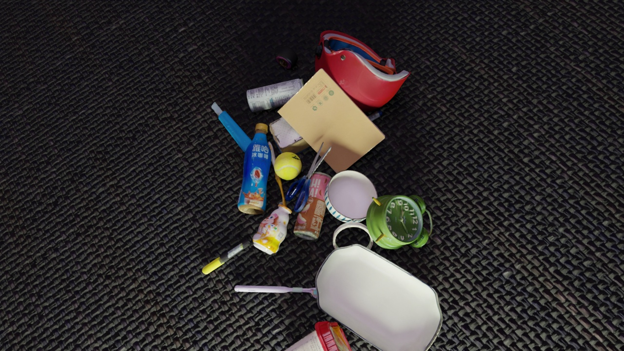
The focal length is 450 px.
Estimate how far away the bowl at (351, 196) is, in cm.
98.8
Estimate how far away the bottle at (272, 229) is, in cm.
99.6
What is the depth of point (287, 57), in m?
1.151
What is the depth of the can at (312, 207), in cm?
100.6
